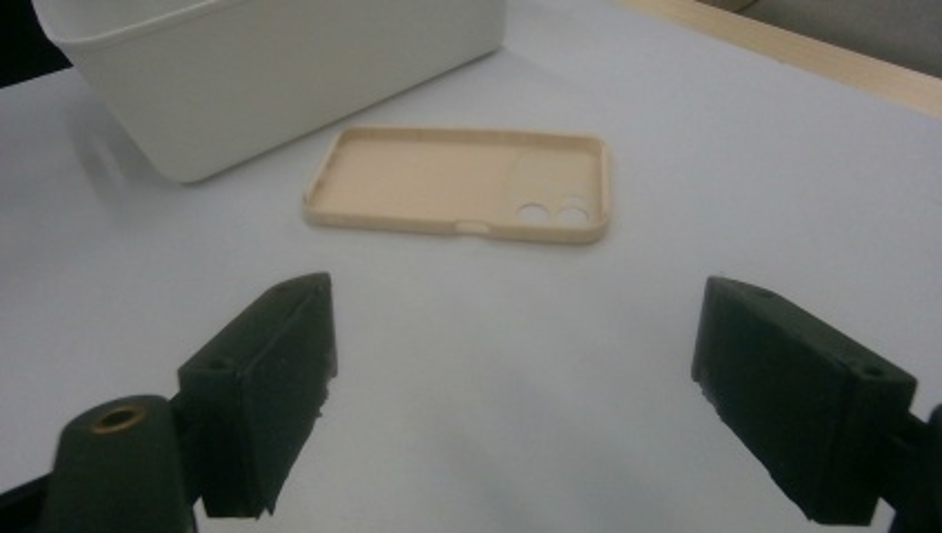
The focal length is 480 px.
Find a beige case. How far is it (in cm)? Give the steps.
Location: (478, 183)
Opposite edges: (320, 171), (608, 191)
Apparent size = sqrt((608 - 320)^2 + (191 - 171)^2) = 289 px
Physical size: about 16.7 cm
Distance from the camera = focal length * physical size / apparent size = 480 * 16.7 / 289 = 27.7 cm
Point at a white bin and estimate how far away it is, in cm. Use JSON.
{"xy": [221, 76], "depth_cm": 26.1}
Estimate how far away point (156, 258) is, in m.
0.257
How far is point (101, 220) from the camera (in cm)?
27.8
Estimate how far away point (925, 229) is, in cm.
22.9
